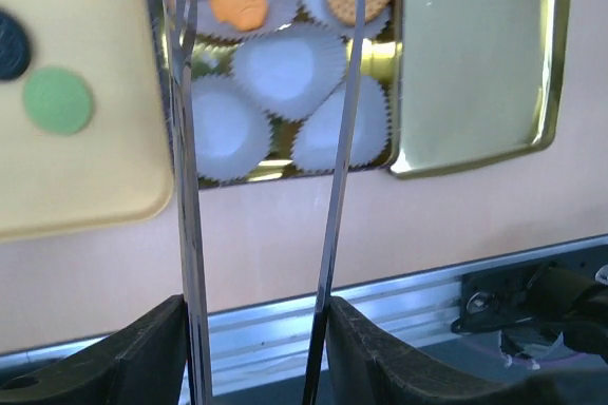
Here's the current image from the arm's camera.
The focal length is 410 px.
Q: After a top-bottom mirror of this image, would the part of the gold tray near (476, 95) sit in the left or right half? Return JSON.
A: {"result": "right"}
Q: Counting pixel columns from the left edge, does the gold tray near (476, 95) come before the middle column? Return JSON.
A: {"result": "no"}
